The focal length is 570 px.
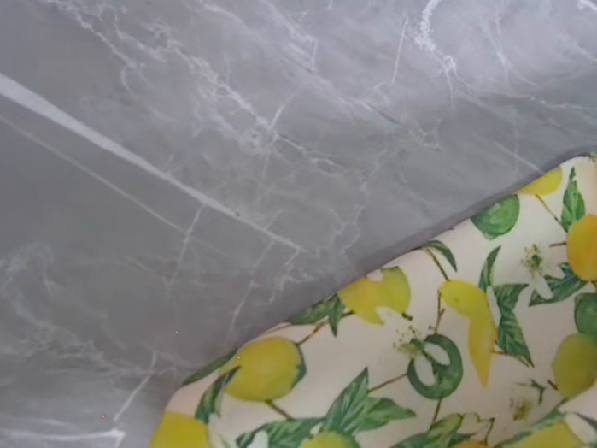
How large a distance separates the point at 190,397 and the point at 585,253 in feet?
0.43

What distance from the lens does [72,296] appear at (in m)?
0.19

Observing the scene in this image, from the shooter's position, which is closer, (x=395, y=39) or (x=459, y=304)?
(x=459, y=304)

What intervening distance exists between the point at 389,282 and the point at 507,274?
0.132 ft

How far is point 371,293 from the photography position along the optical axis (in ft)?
0.58

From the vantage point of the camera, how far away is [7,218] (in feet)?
0.62

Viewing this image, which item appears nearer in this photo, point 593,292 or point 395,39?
point 593,292

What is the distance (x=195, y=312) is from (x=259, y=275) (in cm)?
2.1

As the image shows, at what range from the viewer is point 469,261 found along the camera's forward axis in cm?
18.2

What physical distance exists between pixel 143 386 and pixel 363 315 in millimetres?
65

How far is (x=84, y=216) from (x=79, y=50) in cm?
4.7

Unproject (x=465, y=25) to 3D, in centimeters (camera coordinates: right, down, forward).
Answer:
(6.2, -7.0, 20.5)

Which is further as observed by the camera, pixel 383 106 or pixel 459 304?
pixel 383 106

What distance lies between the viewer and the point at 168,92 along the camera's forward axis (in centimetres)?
19.6

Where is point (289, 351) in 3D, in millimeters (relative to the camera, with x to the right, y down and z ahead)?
(-1, 34, 170)

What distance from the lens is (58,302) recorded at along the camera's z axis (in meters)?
0.19

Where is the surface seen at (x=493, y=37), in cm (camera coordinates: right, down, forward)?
(7.3, -6.6, 20.5)

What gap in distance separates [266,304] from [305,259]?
0.69 inches

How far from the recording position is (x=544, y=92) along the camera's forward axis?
0.20 metres

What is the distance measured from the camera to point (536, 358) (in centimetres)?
16.8

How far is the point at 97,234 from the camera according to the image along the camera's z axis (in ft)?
0.62
